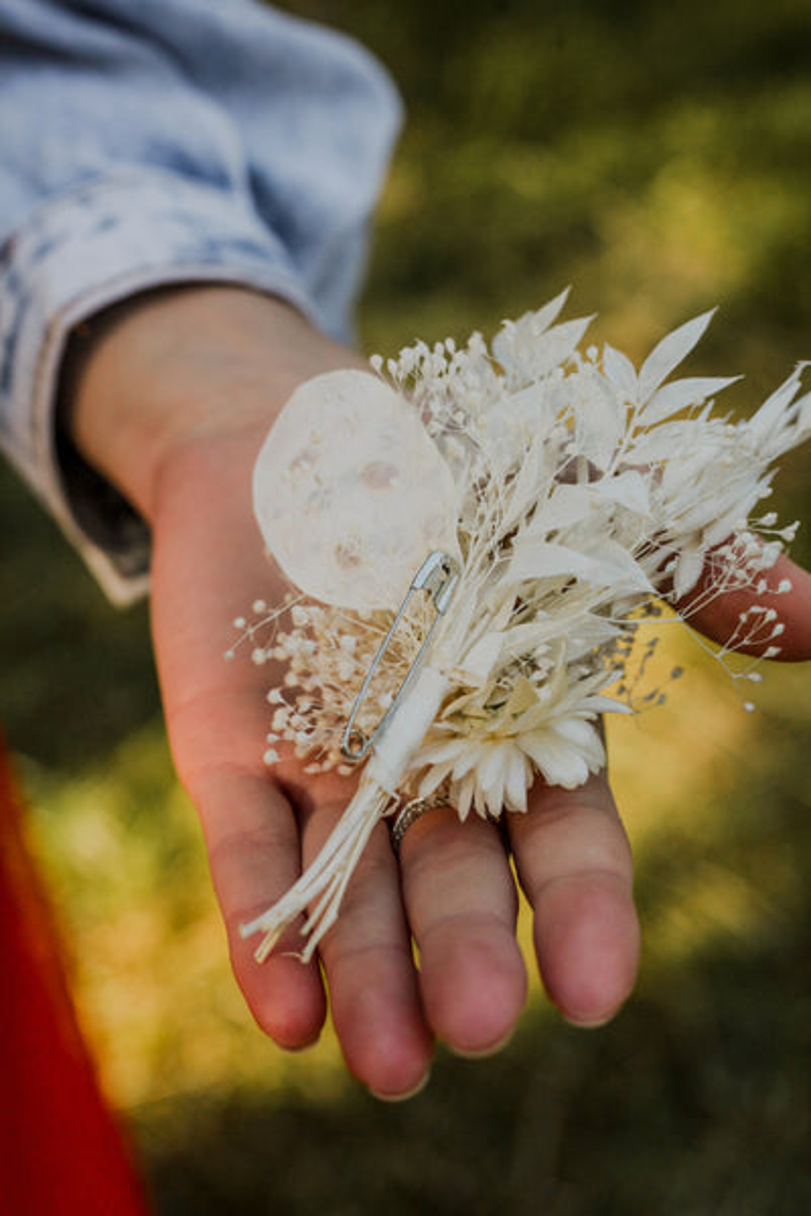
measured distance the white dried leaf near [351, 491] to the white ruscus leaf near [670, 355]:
59mm
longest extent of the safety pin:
39mm
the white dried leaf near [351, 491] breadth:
34mm
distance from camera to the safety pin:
295mm
